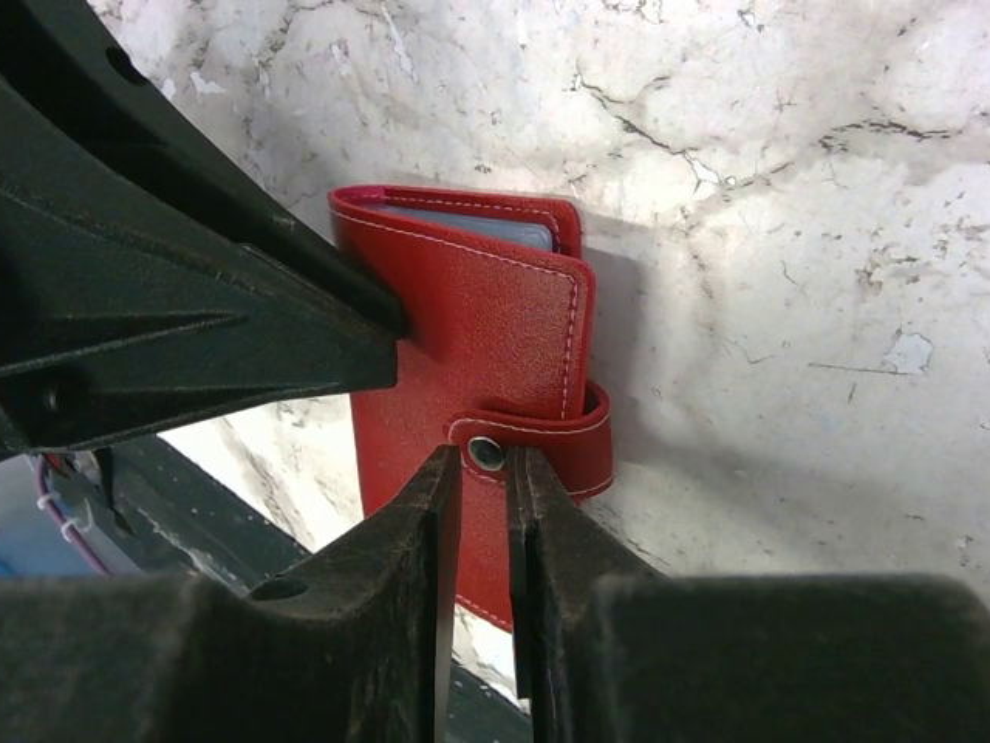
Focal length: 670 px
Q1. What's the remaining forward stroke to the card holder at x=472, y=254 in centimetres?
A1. 3.1 cm along the approach axis.

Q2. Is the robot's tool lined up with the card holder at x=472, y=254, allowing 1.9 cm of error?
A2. no

